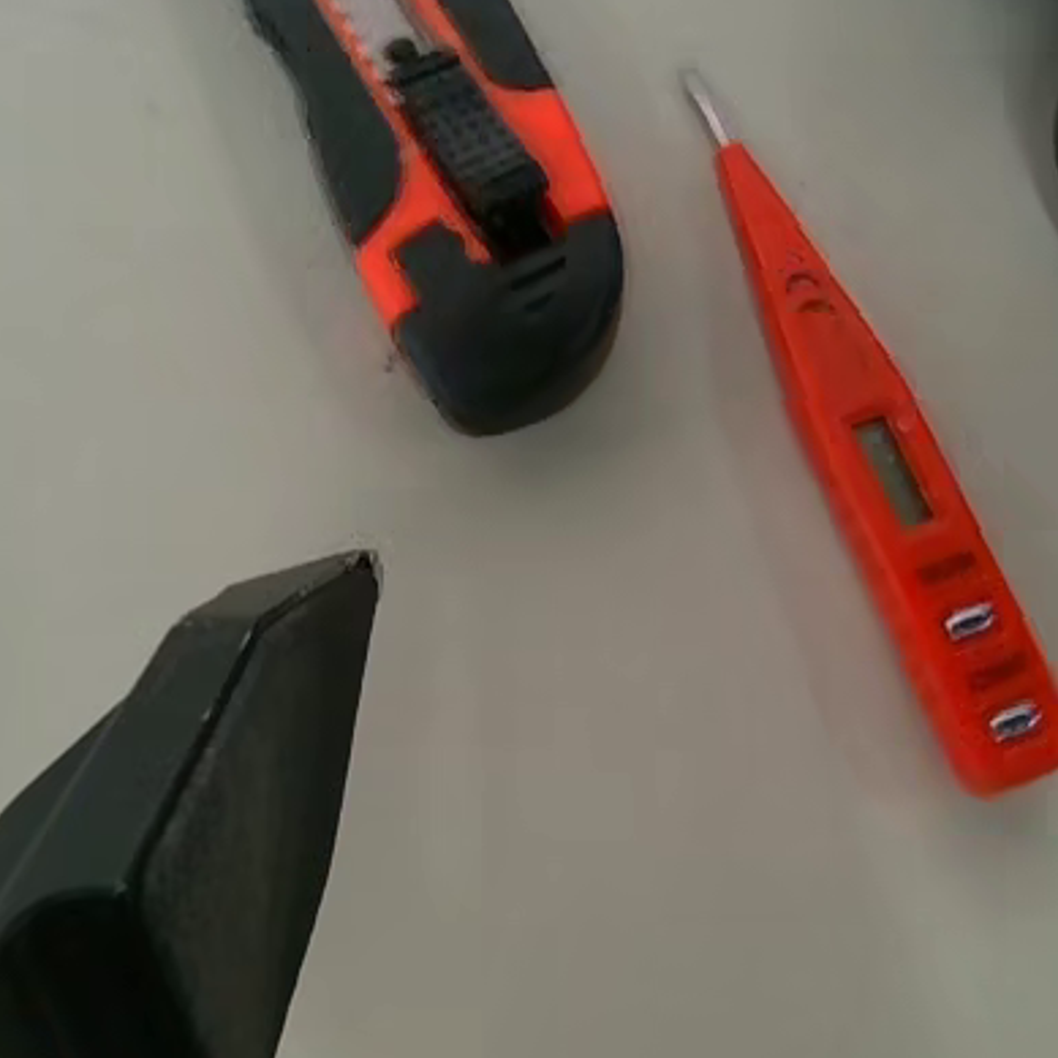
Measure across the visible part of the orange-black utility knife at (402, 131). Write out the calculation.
Actual size ≈ 3.7 cm
Edge pixels: (320, 168), (544, 69)
Size in pixels = √((544 - 320)² + (168 - 69)²) = 245 px
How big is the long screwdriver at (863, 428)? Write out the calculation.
Actual size ≈ 12.2 cm
Edge pixels: (694, 71), (1030, 781)
Size in pixels = √((1030 - 694)² + (781 - 71)²) = 785 px
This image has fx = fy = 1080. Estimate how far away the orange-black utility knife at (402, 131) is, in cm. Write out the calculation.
Depth = focal length · actual size / size in pixels = 1080 · 3.7 / 245 = 16.3 cm
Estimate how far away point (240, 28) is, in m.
0.172
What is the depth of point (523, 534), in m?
0.155
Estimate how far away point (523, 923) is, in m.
0.141
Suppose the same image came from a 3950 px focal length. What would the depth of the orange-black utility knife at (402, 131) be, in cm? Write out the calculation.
Depth = focal length · actual size / size in pixels = 3950 · 3.7 / 245 = 59.7 cm
